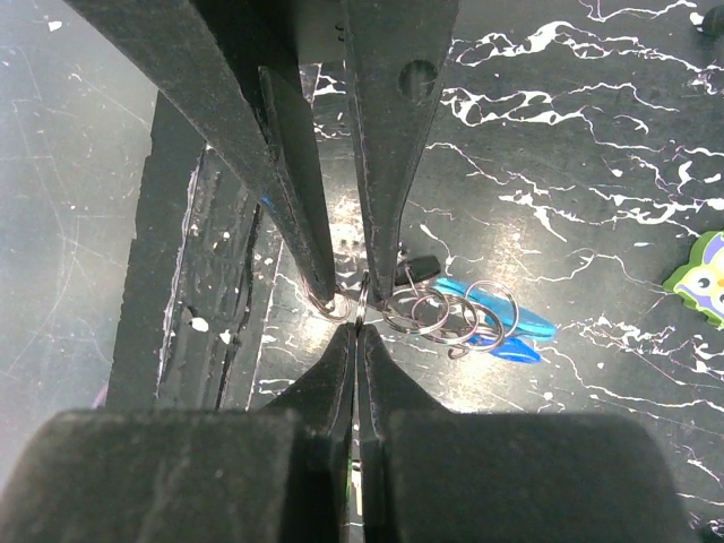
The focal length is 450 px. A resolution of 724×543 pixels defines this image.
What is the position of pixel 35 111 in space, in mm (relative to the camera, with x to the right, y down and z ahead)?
(-329, -165, 440)

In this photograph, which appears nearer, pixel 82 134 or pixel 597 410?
pixel 597 410

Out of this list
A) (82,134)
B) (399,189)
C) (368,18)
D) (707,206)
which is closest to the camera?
(368,18)

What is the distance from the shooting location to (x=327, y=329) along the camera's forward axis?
40.4cm

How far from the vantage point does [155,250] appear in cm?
42.8

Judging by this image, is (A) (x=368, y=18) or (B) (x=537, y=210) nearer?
(A) (x=368, y=18)

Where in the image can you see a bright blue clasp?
(518, 351)

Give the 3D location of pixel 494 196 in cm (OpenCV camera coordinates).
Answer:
(10.9, -6.6, 36.6)

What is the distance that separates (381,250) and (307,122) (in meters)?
0.046

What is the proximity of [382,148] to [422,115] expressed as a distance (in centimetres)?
1.2

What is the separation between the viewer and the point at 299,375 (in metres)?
0.413

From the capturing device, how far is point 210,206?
1.365 ft

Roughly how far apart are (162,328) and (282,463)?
44.7 centimetres

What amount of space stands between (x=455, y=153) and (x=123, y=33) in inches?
12.65

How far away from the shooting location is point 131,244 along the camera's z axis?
433 mm

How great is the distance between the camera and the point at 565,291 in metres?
0.362

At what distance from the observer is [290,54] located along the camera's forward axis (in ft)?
0.421

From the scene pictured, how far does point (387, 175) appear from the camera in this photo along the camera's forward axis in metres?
0.107
